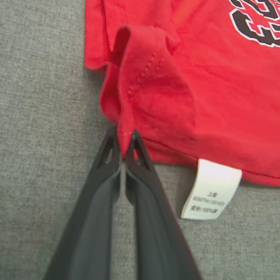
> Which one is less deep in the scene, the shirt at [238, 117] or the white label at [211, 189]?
I'd say the white label.
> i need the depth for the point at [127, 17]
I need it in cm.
15.1 cm, roughly.
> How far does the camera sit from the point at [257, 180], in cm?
Approximately 14.5 cm.
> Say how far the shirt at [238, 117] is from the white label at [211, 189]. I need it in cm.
Somewhere around 6.3 cm.
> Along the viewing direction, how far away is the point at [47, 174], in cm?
Its depth is about 10.0 cm.
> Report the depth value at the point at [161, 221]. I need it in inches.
Looks like 2.6 in.
